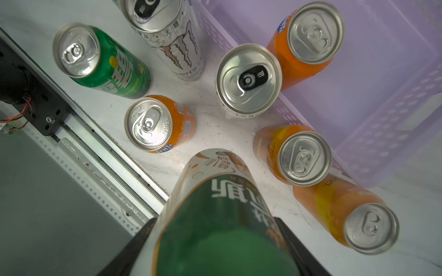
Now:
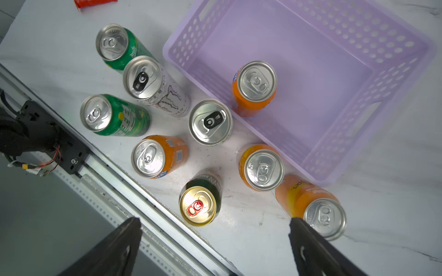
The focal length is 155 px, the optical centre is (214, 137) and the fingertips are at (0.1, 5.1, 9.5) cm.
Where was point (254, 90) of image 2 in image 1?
[310, 46]
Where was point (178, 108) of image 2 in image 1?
[191, 65]
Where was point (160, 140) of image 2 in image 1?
[167, 102]
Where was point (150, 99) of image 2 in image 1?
[160, 34]
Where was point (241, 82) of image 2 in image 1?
[293, 32]
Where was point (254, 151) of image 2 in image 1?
[295, 133]
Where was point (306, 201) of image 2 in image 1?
[350, 204]
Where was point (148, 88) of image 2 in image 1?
[158, 15]
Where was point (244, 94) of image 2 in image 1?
[293, 50]
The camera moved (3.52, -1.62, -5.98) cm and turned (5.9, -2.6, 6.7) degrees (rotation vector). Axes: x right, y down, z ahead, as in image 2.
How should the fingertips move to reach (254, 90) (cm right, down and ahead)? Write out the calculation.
In image 1: (310, 46)
Lens distortion: small
Corrected for the turn = (310, 46) rotated by (-5.9, 2.6, -6.7) degrees = (304, 54)
Disparity in x = 304 - 254 = 50 px
Pixels from centre = 304 - 214 = 90 px
Depth = (focal length * move right - pixels from centre * move ahead) / disparity = (155 * 3.52 - 90 * (-5.98)) / 50 = (545.6 - (-538.2)) / 50 = 1083.8 / 50 = 21.7 cm
Right of the camera ≈ 5.6 cm
Down from the camera ≈ -6.2 cm
Offset = (right, down, depth) - fingertips = (5.6, -6.2, 21.7) - (0.1, 5.1, 9.5) = (5.5, -11.3, 12.2) cm
Between the fingers? no
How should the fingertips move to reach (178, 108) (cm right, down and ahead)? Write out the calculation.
In image 1: (191, 65)
Lens distortion: small, but non-square pixels can throw off triangulation
Depth by eye ≈ 28.0 cm
Right of the camera ≈ -6.6 cm
Down from the camera ≈ -5.0 cm
Offset = (right, down, depth) - fingertips = (-6.6, -5.0, 28.0) - (0.1, 5.1, 9.5) = (-6.7, -10.1, 18.5) cm
Between the fingers? no
